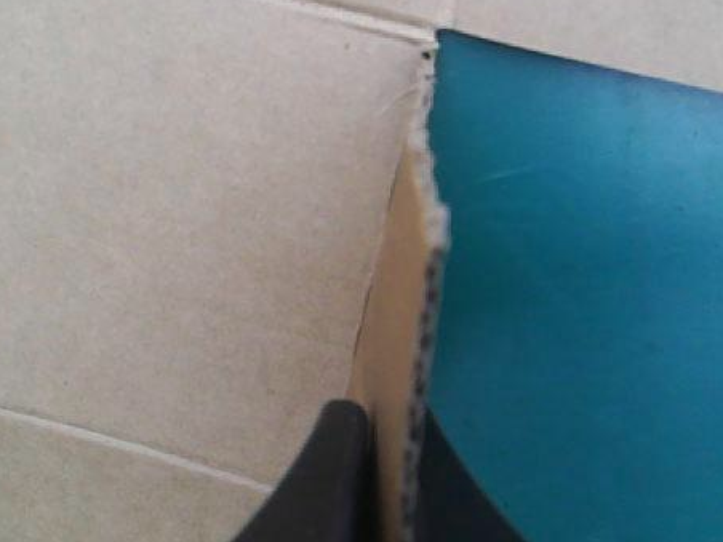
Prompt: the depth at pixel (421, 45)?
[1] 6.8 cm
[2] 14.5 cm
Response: [2] 14.5 cm

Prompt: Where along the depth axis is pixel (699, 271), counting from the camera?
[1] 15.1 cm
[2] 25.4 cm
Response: [1] 15.1 cm

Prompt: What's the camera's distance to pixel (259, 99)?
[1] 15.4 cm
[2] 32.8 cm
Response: [1] 15.4 cm

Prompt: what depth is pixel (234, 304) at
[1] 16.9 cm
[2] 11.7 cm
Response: [1] 16.9 cm

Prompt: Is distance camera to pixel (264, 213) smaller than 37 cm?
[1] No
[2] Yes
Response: [2] Yes

